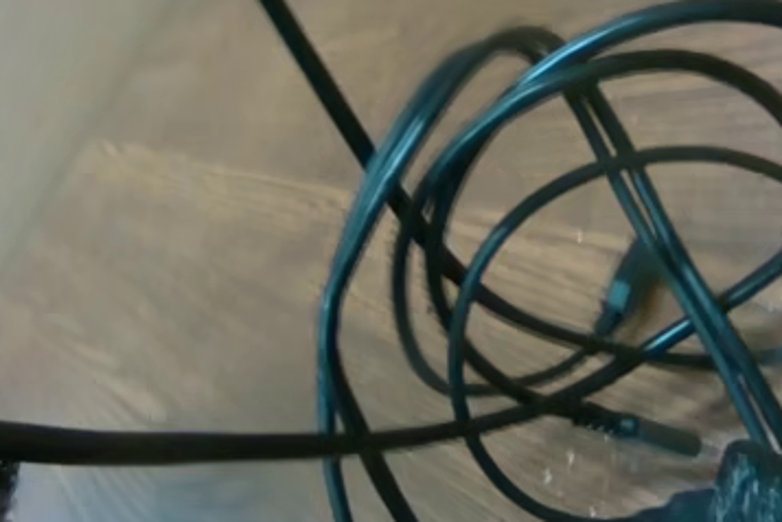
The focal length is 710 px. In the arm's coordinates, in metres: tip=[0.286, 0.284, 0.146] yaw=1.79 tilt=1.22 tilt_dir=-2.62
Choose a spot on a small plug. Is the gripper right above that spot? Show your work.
Small plug: pixel (664, 441)
Spot straight below the gripper: below the image
Error right in the image ≈ -0.006 m
Error up in the image ≈ 0.055 m
Image right, in the arm's axes = (cos(yaw), sin(yaw)) = (cos(1.79), sin(1.79)) = (-0.217, 0.976)
Image up, in the arm's axes = (-sin(yaw), cos(yaw)) = (-0.976, -0.217)
Move = error right × image right + error up × image up = -0.006 × (-0.217, 0.976) + 0.055 × (-0.976, -0.217) = (-0.052, -0.018) m
Goal = tip + move = (0.286, 0.284) + (-0.052, -0.018) = (0.234, 0.266) m
Length of the move = √((-0.052)² + (-0.018)²) = 0.055 m
Lined up (within 0.02 m)? 0.055 ≥ 0.02, so no
